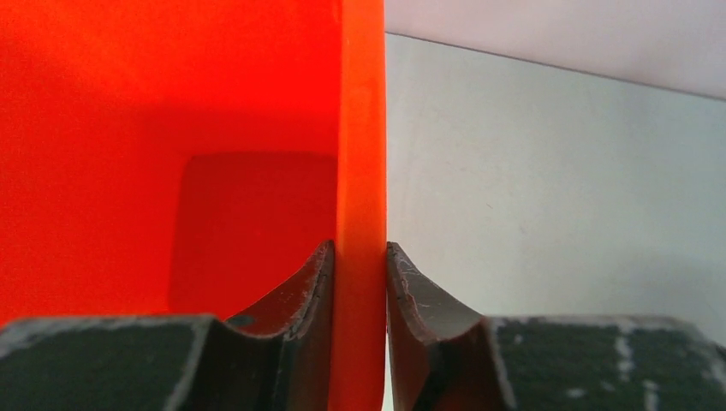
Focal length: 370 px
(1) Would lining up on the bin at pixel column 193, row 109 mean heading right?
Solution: No
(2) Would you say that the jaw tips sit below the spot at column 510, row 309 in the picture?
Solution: No
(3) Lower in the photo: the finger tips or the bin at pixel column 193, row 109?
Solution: The finger tips
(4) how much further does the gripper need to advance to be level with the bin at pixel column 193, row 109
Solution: Approx. 16.0 cm
